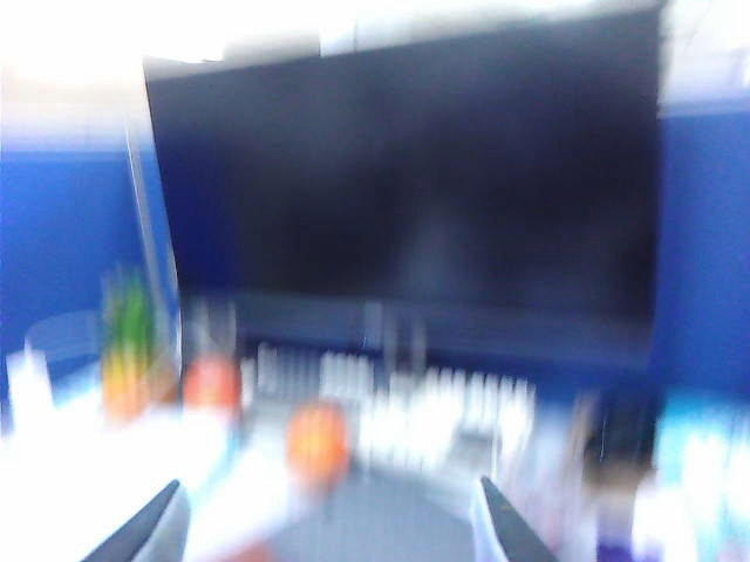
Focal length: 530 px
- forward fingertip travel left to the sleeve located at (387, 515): 0.250 m
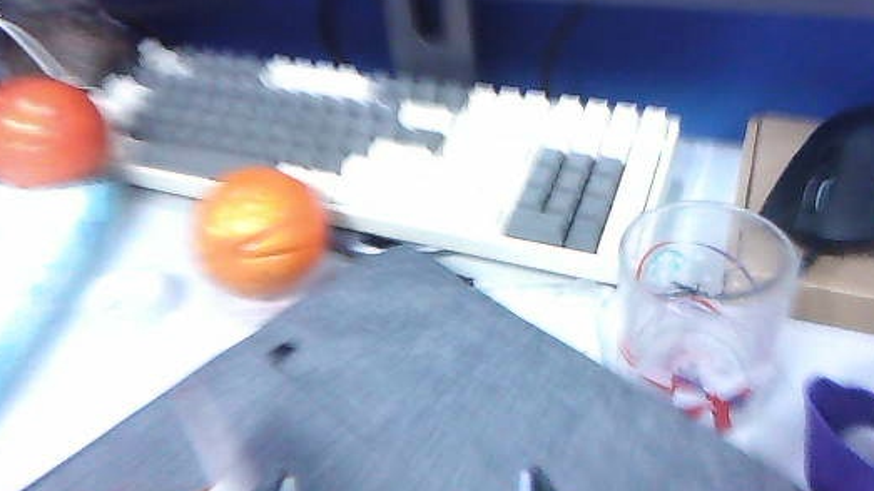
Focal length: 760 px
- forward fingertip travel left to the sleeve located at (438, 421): 0.169 m
